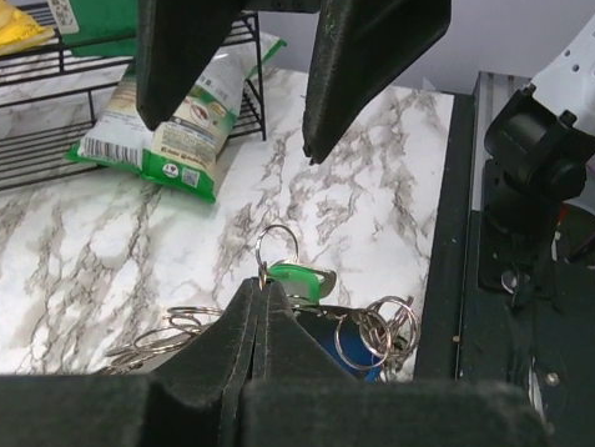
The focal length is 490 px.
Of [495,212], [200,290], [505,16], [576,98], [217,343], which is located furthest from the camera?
[505,16]

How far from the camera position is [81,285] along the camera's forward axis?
483 mm

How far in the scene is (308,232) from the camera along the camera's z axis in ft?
1.749

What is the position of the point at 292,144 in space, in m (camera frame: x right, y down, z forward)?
(-0.007, -0.103, 0.640)

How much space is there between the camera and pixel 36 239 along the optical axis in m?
0.525

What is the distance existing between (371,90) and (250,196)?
41.5cm

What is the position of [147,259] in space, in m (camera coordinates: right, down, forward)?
(-0.157, 0.037, 0.507)

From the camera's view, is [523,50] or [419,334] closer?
[419,334]

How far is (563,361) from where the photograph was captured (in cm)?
42.8

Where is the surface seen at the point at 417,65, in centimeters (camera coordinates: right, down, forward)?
(18.3, -24.2, 75.4)

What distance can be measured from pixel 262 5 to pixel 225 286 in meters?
0.318

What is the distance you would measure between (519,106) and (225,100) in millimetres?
320

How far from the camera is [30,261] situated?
1.650 ft

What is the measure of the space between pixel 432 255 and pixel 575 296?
13.9cm

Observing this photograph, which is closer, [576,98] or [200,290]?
[576,98]

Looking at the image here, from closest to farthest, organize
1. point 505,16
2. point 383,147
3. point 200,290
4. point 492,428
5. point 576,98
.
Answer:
point 492,428
point 576,98
point 200,290
point 383,147
point 505,16

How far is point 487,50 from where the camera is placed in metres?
0.720

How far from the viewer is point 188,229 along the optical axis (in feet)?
1.760

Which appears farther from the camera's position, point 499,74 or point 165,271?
point 499,74

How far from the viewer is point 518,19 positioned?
2.232ft

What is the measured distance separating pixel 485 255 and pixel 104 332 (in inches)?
15.08

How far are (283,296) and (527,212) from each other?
43.4 cm

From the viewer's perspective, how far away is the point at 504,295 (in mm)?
476
